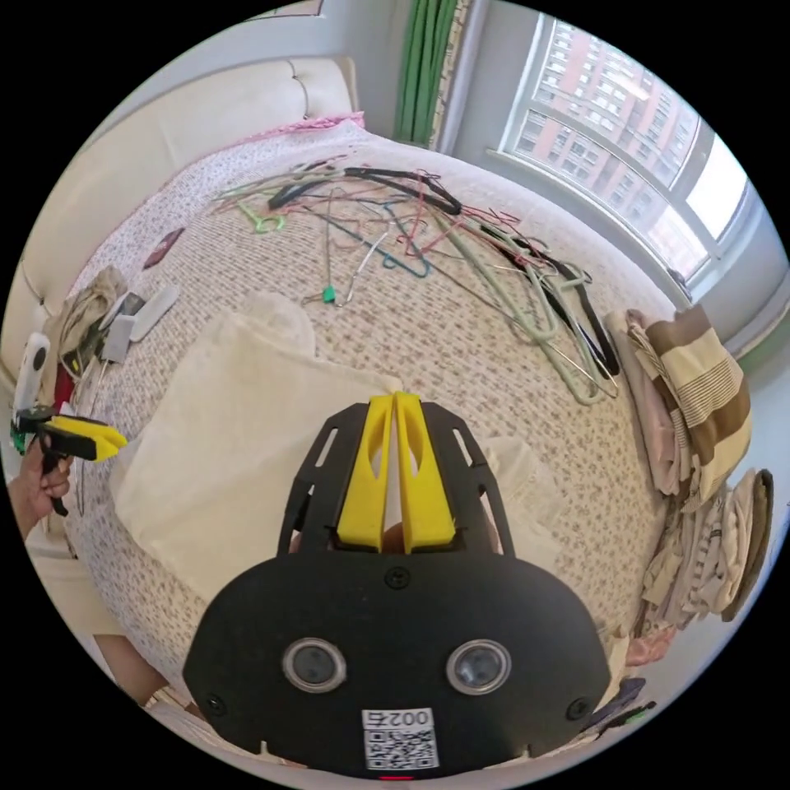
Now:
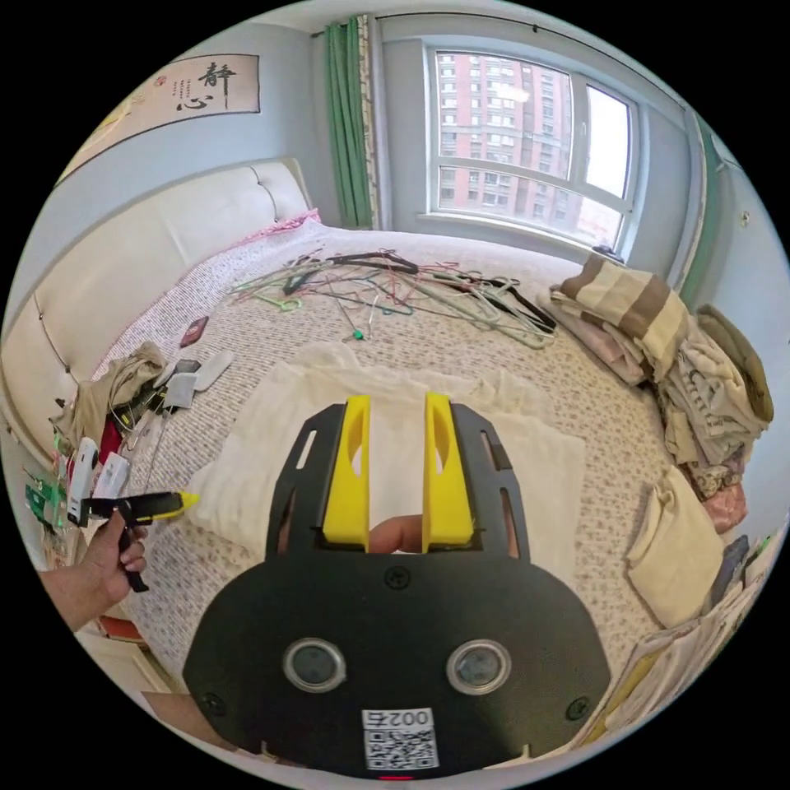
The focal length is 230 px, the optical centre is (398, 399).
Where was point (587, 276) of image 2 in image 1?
[684, 332]
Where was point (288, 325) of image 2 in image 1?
[250, 256]
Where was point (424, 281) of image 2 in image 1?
[463, 229]
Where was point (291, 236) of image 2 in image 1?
[319, 137]
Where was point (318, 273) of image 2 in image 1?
[324, 185]
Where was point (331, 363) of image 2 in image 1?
[275, 336]
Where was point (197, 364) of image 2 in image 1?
[141, 303]
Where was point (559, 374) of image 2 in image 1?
[592, 453]
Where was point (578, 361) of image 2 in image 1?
[621, 439]
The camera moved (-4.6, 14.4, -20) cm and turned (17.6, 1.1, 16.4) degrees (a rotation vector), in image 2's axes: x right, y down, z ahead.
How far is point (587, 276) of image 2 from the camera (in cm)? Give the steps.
Same point in image 1: (684, 332)
Lens distortion: too large to triangulate
Depth by eye ≈ 47.2 cm
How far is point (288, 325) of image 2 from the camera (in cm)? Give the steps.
Same point in image 1: (250, 256)
Lens distortion: too large to triangulate
Depth by eye ≈ 62.5 cm
